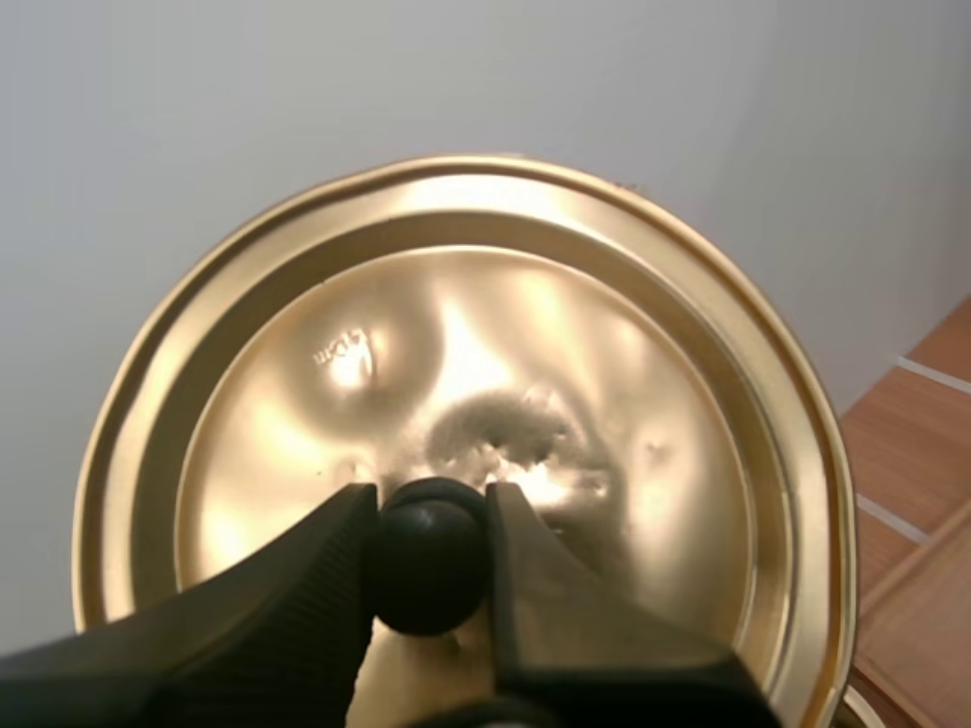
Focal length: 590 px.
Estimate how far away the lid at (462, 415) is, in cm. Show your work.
Real size ≈ 16.1 cm
Endpoints: (121, 368), (847, 469)
Size in the image = sqrt((847 - 121)^2 + (469 - 368)^2) = 733 px
Depth = focal length * real size / size in the image = 590 * 16.1 / 733 = 13.0 cm
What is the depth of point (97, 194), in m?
0.288
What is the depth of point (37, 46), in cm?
25.9
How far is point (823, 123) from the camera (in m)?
0.475
